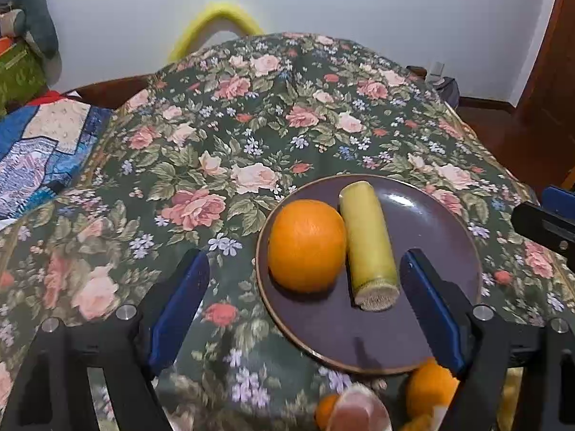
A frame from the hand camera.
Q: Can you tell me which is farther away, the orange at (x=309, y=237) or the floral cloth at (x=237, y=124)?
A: The floral cloth.
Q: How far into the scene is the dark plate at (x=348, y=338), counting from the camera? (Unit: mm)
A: Approximately 186 mm.
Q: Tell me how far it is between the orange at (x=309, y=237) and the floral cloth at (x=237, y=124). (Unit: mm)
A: Approximately 242 mm.
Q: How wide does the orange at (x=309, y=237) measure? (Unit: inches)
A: Approximately 2.2 in.
